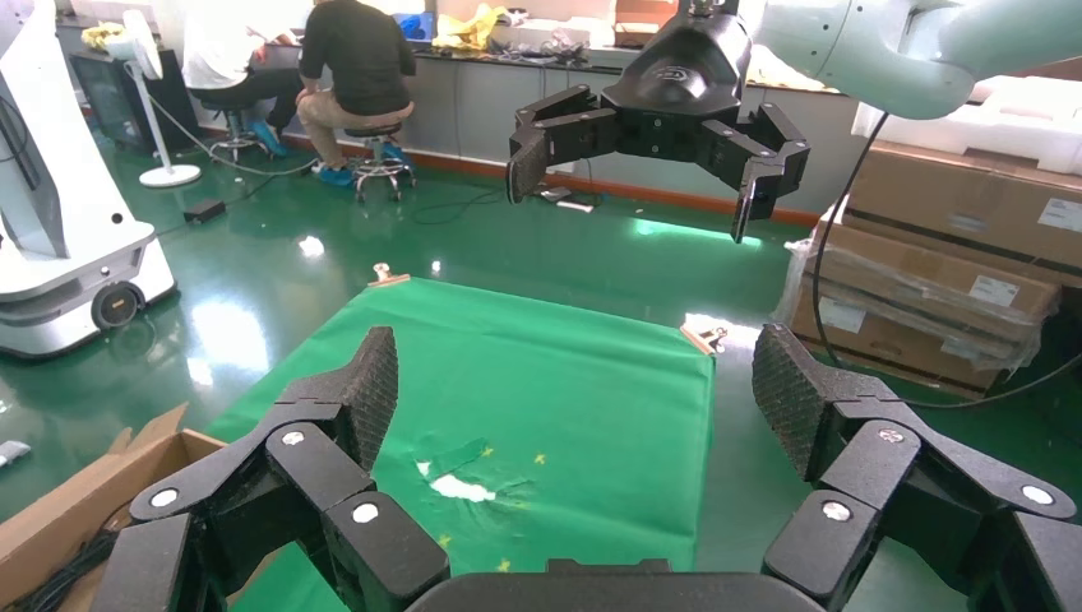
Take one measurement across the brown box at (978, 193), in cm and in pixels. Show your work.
Real span ~ 30.2 cm
Edges: (961, 256), (989, 155)
Apparent span = sqrt((989 - 961)**2 + (256 - 155)**2) = 105 px
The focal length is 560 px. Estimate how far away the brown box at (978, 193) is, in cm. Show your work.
Depth = focal length * real span / apparent span = 560 * 30.2 / 105 = 161.1 cm
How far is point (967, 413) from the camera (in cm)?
181.3
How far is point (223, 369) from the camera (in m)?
1.996
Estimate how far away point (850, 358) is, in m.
1.982
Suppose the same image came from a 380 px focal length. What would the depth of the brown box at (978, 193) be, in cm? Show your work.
Depth = focal length * real span / apparent span = 380 * 30.2 / 105 = 109.3 cm
